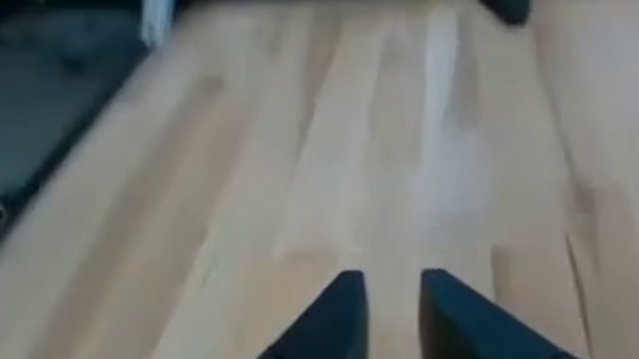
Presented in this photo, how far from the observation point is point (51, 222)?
0.435 m

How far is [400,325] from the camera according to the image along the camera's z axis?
1.078 feet

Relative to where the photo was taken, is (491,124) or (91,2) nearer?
(491,124)

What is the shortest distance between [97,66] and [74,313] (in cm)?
33.3

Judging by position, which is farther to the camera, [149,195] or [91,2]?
[91,2]

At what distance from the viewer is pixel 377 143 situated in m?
0.465

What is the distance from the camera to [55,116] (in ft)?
1.826

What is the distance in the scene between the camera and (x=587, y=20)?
1.933 ft

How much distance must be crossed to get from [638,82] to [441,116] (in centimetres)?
16.2

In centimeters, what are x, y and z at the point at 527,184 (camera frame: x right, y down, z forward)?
(13.6, 0.3, 40.7)

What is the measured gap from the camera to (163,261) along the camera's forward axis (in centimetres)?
39.0

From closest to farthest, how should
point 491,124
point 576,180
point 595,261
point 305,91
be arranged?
point 595,261 → point 576,180 → point 491,124 → point 305,91

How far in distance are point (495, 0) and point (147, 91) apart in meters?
0.364

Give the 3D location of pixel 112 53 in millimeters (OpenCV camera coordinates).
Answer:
(-208, -127, 650)

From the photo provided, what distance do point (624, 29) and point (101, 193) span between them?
0.467 metres

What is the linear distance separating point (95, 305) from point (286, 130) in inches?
7.82

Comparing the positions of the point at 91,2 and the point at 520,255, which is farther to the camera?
the point at 91,2

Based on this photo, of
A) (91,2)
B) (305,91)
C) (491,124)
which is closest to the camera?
(491,124)

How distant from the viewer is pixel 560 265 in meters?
0.347

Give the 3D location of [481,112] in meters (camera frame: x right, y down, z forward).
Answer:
(0.125, -0.051, 0.482)

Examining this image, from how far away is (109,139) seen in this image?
51.4cm

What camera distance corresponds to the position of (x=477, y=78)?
0.527 metres

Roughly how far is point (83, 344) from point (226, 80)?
0.970 feet
